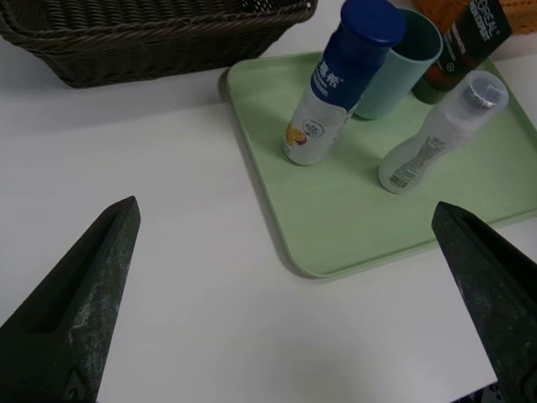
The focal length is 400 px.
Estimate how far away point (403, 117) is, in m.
0.487
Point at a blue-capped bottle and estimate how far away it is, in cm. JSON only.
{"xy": [334, 92], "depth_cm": 32.7}
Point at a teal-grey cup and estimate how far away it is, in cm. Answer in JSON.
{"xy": [402, 68], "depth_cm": 38.8}
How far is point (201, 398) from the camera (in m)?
0.329
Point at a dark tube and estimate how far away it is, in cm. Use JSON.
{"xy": [467, 42], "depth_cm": 43.1}
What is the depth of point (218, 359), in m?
0.343
